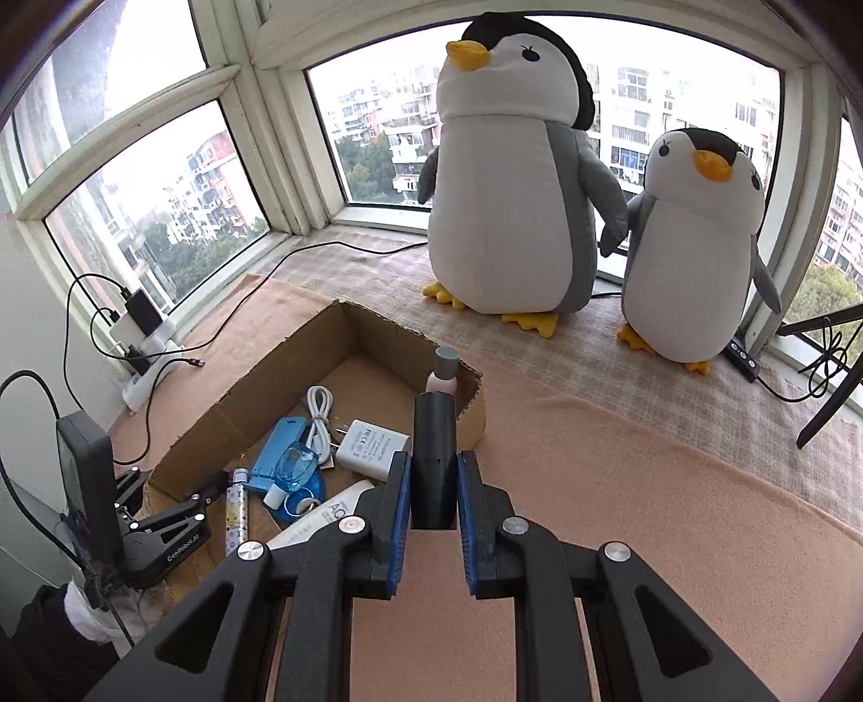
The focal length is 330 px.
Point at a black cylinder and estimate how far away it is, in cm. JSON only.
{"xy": [436, 464], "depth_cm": 11.2}
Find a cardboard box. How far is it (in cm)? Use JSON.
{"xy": [376, 364], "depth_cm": 31.3}
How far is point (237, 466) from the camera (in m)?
0.265
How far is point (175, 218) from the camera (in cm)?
39.4
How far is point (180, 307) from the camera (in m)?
0.452
